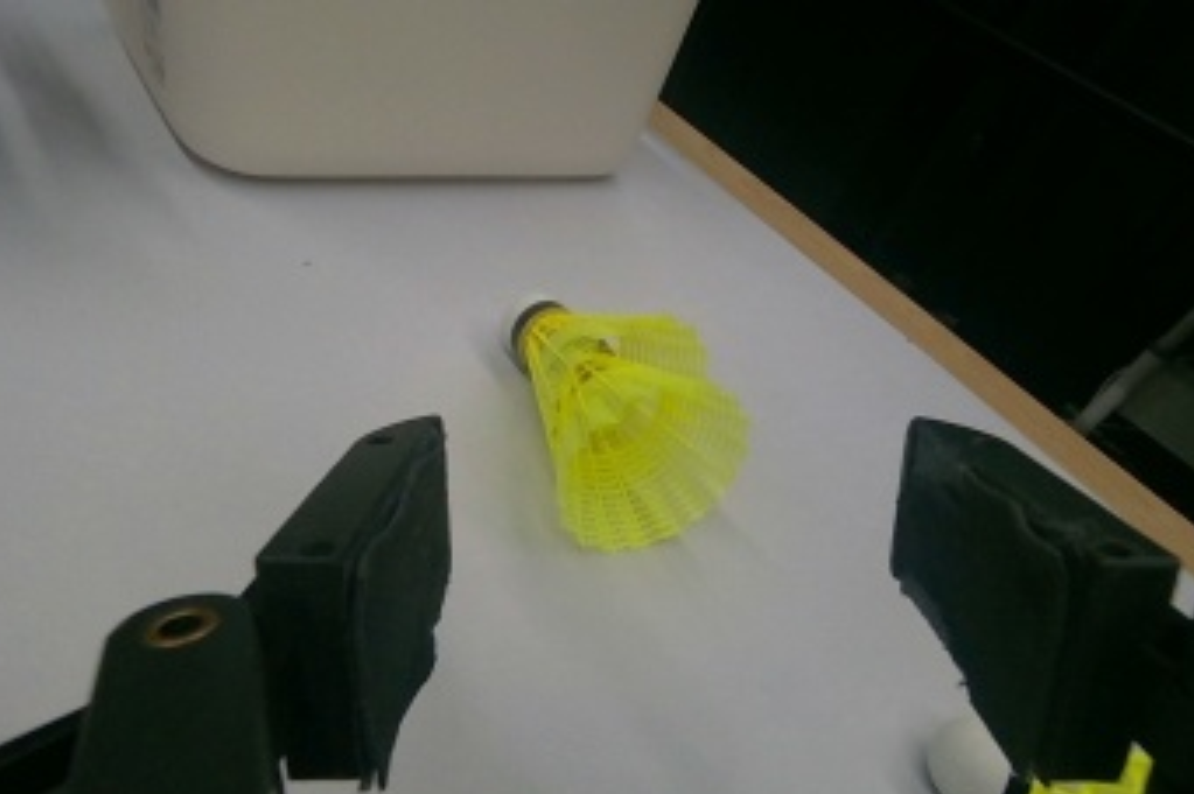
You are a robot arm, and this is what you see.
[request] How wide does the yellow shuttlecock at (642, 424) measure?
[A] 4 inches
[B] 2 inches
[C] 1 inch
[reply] [B]
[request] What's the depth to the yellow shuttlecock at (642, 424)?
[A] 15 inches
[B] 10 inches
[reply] [B]
